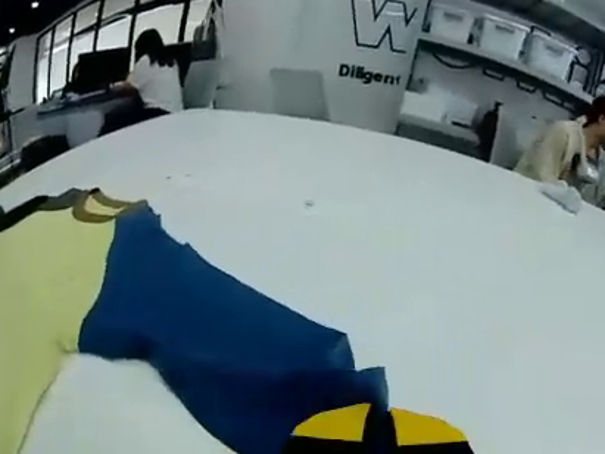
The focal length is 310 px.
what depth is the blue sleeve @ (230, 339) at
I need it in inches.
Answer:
7.7in
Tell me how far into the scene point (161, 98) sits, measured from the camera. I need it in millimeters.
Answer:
1740mm
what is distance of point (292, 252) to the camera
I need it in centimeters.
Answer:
29.4cm
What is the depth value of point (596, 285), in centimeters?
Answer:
27.9cm
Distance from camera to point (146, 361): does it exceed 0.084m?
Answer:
Yes
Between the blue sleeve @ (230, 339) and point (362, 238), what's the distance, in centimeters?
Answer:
18.5cm
